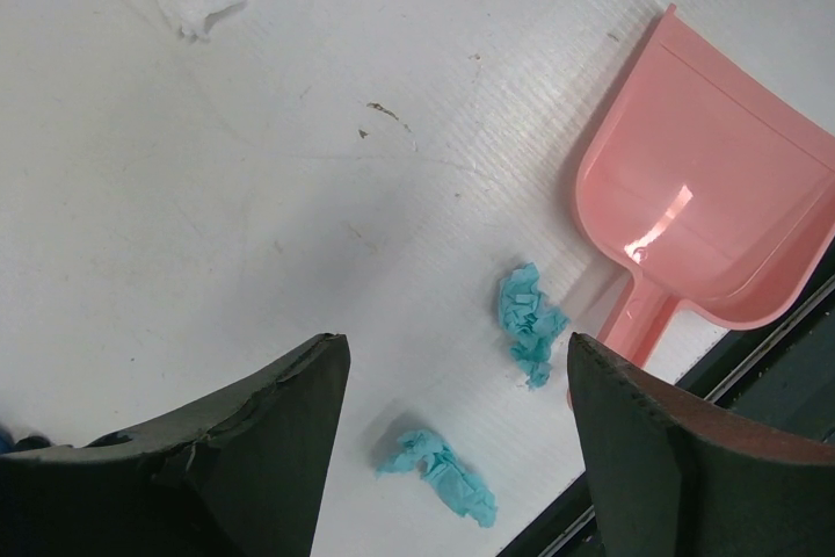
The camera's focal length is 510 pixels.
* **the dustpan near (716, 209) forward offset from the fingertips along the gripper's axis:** 5.2 inches
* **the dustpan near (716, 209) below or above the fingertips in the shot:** Above
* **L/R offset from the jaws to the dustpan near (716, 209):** Right by 5.7 inches
